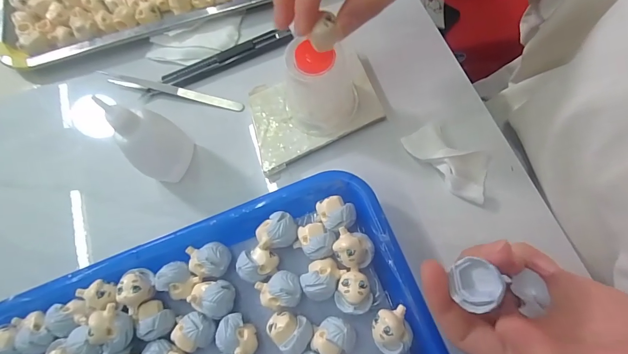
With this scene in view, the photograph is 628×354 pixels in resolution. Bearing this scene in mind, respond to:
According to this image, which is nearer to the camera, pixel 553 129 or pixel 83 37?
pixel 553 129

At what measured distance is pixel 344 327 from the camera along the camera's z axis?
0.21m

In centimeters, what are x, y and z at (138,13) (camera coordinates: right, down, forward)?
(-16.5, -15.3, 32.9)

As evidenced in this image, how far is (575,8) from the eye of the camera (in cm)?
24.9

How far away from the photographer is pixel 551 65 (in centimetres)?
29.5

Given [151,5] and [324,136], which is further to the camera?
[151,5]

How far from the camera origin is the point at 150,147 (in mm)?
249

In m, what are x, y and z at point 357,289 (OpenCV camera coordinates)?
(0.027, 0.070, 0.216)

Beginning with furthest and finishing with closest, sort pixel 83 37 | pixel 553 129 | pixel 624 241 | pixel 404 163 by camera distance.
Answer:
pixel 83 37, pixel 404 163, pixel 553 129, pixel 624 241

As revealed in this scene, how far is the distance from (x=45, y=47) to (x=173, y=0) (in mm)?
129

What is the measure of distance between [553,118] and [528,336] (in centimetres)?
15.1

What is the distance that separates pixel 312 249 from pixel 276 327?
53 millimetres

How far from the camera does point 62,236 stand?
286 millimetres

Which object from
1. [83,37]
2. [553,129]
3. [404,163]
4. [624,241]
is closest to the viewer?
[624,241]

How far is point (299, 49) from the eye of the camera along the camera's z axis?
23.2 centimetres

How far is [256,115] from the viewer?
29.0 centimetres

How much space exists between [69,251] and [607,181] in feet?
1.24

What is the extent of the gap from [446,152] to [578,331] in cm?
13.1

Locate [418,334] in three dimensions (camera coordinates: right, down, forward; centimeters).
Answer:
(6.4, 9.6, 21.3)

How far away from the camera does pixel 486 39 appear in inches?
23.63

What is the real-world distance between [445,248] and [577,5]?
19.5cm

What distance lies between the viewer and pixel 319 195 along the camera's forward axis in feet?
0.82

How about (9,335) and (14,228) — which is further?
(14,228)
